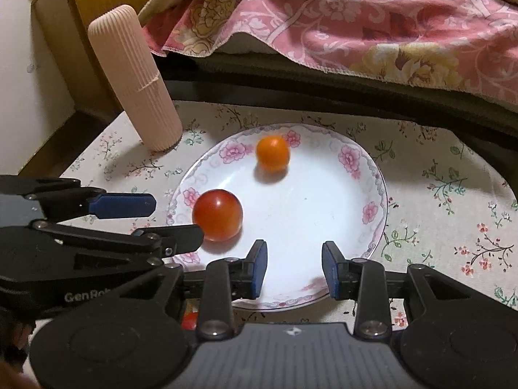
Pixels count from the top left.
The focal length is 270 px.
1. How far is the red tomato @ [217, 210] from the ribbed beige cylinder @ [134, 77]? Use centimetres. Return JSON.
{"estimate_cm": 17.6}
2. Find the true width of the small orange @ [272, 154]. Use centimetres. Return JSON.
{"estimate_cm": 3.1}
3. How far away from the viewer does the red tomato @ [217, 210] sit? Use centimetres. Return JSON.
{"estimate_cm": 20.0}
